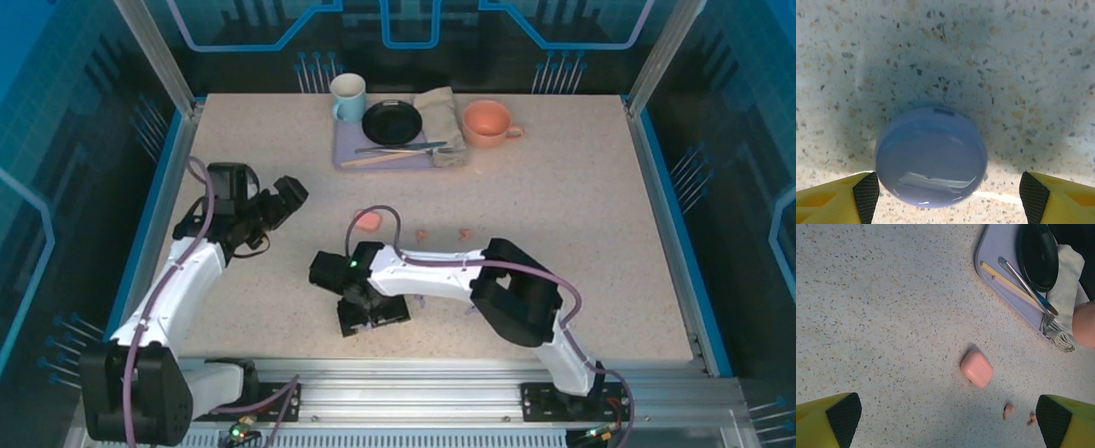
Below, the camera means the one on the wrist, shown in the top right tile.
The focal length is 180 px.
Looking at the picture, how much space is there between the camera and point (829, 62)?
0.074 metres

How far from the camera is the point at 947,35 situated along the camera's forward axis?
0.069 meters

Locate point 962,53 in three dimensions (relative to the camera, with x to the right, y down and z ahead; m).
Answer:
(0.006, -0.024, 0.072)

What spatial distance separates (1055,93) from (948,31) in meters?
0.053

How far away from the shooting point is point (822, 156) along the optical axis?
0.314 feet

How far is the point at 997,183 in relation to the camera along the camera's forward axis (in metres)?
0.103

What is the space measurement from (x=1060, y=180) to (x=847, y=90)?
0.099m

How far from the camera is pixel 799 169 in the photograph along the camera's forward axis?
100 millimetres

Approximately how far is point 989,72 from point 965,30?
0.061 feet

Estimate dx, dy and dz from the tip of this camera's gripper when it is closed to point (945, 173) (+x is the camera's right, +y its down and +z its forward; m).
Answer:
(-0.002, -0.008, -0.011)

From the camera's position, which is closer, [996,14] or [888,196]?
[996,14]

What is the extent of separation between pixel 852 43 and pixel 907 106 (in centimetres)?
3.3

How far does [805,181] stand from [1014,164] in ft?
0.386

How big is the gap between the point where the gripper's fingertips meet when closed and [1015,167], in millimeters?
36

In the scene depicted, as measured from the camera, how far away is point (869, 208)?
0.085 meters

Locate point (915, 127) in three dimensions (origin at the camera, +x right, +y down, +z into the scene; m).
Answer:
(-0.013, 0.005, 0.074)

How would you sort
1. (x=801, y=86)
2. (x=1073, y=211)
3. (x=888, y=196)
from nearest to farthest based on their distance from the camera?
(x=1073, y=211)
(x=801, y=86)
(x=888, y=196)

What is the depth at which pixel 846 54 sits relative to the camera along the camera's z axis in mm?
72

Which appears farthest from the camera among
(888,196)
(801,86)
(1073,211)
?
(888,196)

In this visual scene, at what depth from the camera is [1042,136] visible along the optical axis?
8.8cm

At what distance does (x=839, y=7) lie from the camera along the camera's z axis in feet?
0.214

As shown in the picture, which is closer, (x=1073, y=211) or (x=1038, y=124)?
(x=1073, y=211)

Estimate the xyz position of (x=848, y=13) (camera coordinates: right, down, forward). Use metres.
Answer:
(-0.036, -0.037, 0.066)

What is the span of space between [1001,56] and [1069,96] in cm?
3.6

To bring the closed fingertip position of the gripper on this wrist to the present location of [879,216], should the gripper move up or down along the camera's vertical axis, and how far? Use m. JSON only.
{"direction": "down", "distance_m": 0.032}

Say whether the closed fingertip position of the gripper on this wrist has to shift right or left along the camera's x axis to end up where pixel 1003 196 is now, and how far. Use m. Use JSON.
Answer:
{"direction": "right", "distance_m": 0.032}

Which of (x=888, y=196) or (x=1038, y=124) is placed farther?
(x=888, y=196)
